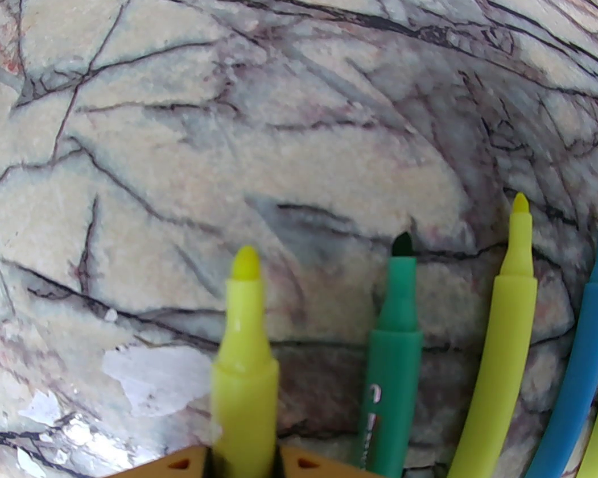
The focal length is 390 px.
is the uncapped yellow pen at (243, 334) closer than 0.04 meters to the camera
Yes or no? no
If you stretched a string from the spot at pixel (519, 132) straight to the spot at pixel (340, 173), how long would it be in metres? ~0.071 meters
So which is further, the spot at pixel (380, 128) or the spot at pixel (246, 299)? the spot at pixel (380, 128)
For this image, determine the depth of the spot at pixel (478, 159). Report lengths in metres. ~0.113 meters
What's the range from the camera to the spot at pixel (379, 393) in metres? ~0.092 meters
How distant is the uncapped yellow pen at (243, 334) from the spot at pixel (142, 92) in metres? ~0.090 meters
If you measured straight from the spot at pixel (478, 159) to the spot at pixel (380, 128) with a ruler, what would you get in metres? ~0.035 meters
